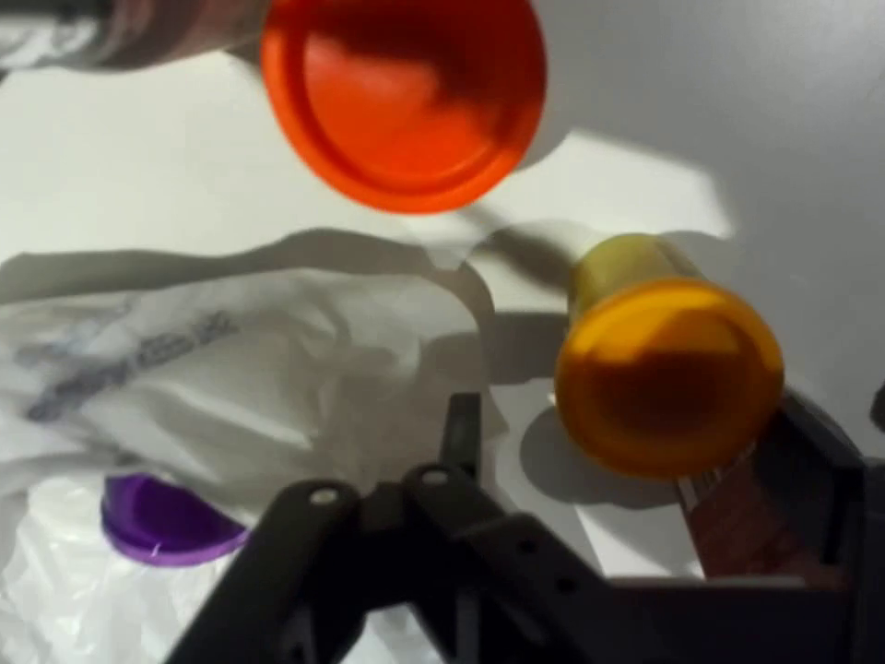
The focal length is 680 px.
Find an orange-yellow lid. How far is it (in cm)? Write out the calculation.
Pixel: (668, 365)
Opposite edges: (556, 378), (783, 378)
Apparent size = 783 - 556 = 227 px
Physical size ≈ 5.0 cm
Distance = focal length * physical size / apparent size = 680 * 5.0 / 227 = 15.0 cm
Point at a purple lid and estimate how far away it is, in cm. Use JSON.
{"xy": [165, 528], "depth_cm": 19.6}
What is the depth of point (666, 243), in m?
0.19
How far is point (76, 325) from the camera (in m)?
0.15
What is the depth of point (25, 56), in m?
0.10
